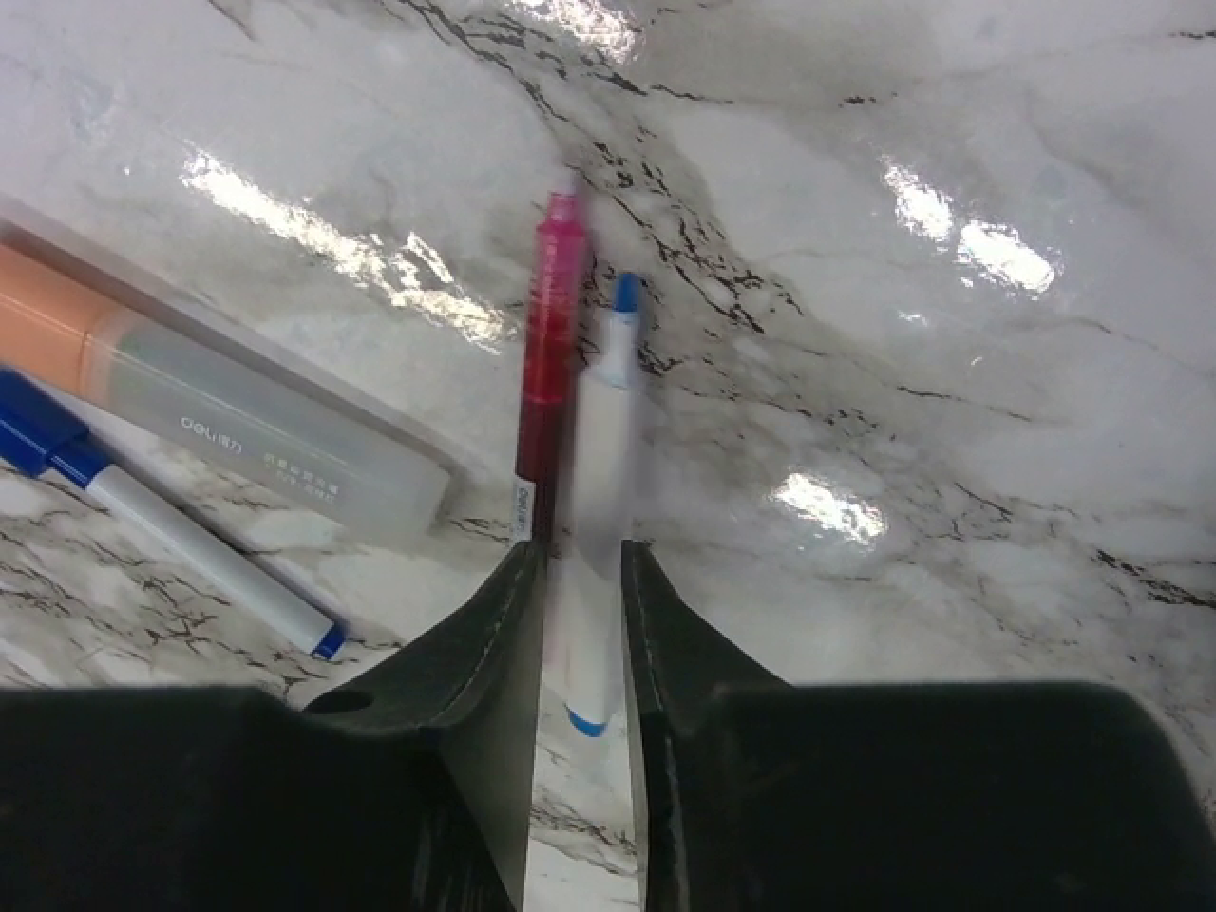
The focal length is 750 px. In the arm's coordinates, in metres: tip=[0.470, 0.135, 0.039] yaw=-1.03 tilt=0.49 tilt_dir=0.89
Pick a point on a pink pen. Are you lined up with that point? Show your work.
Pink pen: at (563, 232)
Where the gripper would land: (599, 518)
Error right in the image ≈ -0.006 m
Error up in the image ≈ 0.061 m
Image right, in the arm's axes = (cos(yaw), sin(yaw)) = (cos(-1.03), sin(-1.03)) = (0.515, -0.857)
Image up, in the arm's axes = (-sin(yaw), cos(yaw)) = (0.857, 0.515)
Move = error right · image right + error up · image up = -0.006 · (0.515, -0.857) + 0.061 · (0.857, 0.515) = (0.049, 0.037) m
Target = tip + move = (0.470, 0.135) + (0.049, 0.037) = (0.519, 0.172) m
Distance to move = √(0.049² + 0.037²) = 0.061 m
Lined up (within 0.02 m)? 0.061 ≥ 0.02, so no
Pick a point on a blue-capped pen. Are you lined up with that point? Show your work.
Blue-capped pen: at (44, 437)
Where the gripper would land: (599, 518)
Error right in the image ≈ -0.131 m
Error up in the image ≈ 0.015 m
Image right, in the arm's axes = (cos(yaw), sin(yaw)) = (cos(-1.03), sin(-1.03)) = (0.515, -0.857)
Image up, in the arm's axes = (-sin(yaw), cos(yaw)) = (0.857, 0.515)
Move = error right · image right + error up · image up = -0.131 · (0.515, -0.857) + 0.015 · (0.857, 0.515) = (-0.055, 0.120) m
Target = tip + move = (0.470, 0.135) + (-0.055, 0.120) = (0.415, 0.255) m
Distance to move = √((-0.055)² + 0.120²) = 0.132 m
Lined up (within 0.02 m)? 0.132 ≥ 0.02, so no
